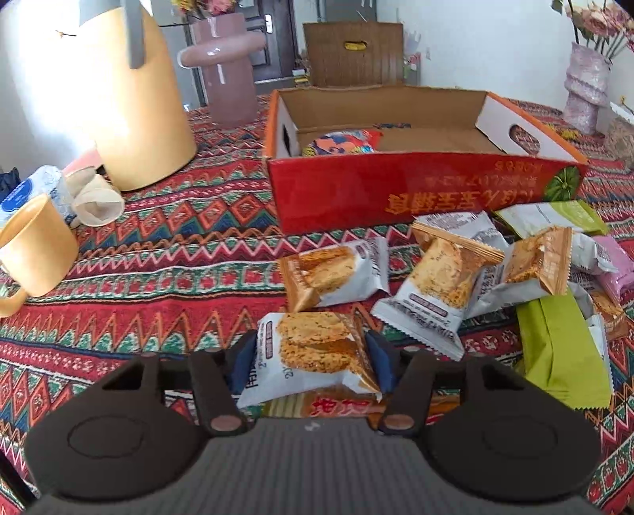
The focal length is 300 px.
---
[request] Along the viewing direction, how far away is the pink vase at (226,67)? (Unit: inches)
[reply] 14.9 inches
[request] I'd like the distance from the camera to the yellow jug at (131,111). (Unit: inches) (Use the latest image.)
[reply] 10.5 inches
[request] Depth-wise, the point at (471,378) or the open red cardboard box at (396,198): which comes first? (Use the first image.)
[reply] the point at (471,378)
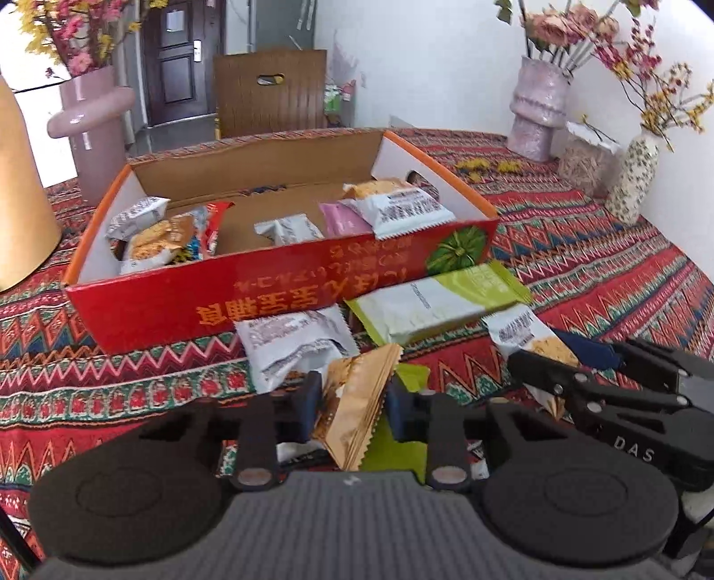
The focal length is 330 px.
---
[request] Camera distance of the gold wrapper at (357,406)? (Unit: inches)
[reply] 4.9 inches
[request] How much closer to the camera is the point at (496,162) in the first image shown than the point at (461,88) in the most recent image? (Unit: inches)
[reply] 30.8 inches
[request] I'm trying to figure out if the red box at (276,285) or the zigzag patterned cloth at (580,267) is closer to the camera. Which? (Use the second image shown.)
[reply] the red box
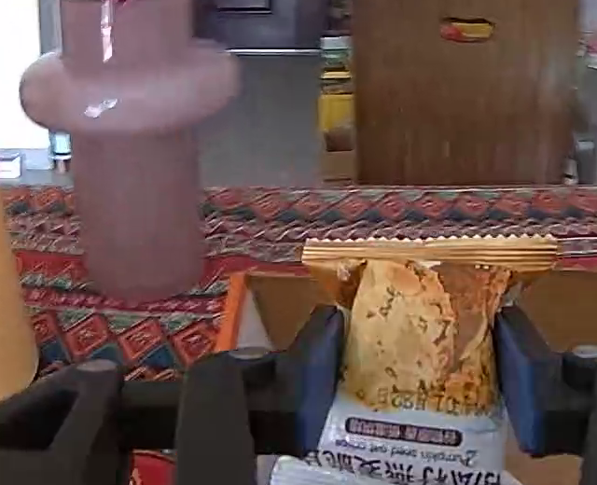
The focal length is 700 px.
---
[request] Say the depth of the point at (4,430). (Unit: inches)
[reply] 3.4 inches
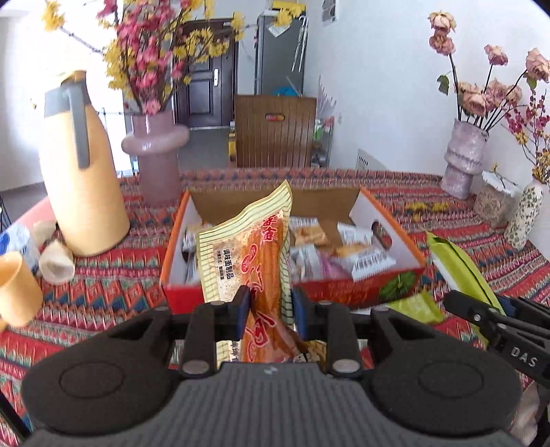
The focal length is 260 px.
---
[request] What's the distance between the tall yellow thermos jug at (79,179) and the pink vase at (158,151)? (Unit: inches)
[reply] 7.1 inches
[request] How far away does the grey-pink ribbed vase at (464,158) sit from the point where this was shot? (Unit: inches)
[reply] 22.8 inches
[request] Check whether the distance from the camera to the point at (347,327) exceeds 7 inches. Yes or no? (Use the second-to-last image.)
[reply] no
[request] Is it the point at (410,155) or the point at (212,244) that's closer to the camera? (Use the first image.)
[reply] the point at (410,155)
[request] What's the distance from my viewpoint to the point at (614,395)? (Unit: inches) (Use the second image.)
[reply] 4.5 inches
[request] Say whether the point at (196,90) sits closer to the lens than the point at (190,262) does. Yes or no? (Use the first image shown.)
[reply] no
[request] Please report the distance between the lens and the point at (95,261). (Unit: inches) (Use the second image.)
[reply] 7.6 inches
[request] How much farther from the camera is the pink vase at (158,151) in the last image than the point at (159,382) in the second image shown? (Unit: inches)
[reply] 10.2 inches
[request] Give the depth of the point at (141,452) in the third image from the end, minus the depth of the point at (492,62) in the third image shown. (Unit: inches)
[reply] -41.4 inches
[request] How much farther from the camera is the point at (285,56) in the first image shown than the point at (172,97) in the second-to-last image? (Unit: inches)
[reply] 126.6 inches
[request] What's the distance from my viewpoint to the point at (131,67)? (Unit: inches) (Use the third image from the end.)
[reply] 98.2 inches
